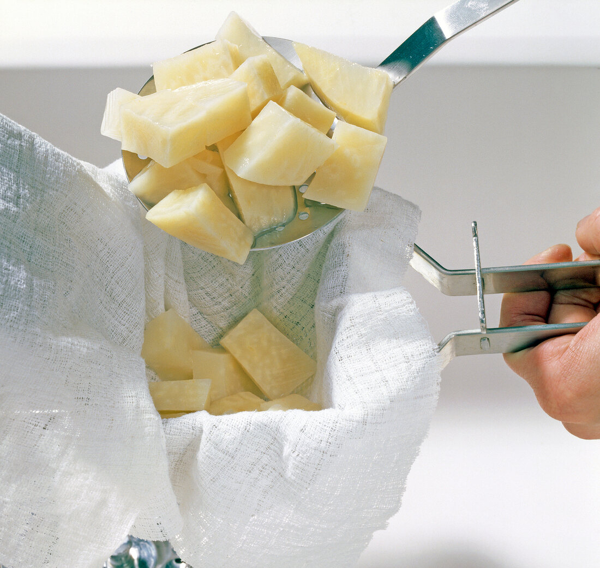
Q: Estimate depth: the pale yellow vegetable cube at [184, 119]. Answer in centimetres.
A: Its depth is about 36 centimetres.
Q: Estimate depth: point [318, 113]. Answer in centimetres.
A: Its depth is about 39 centimetres.
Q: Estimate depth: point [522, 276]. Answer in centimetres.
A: Its depth is about 39 centimetres.
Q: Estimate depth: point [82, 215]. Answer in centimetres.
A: Its depth is about 38 centimetres.
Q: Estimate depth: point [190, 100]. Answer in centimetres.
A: Its depth is about 37 centimetres.
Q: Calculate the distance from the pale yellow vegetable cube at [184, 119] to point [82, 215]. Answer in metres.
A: Estimated: 0.06 metres.
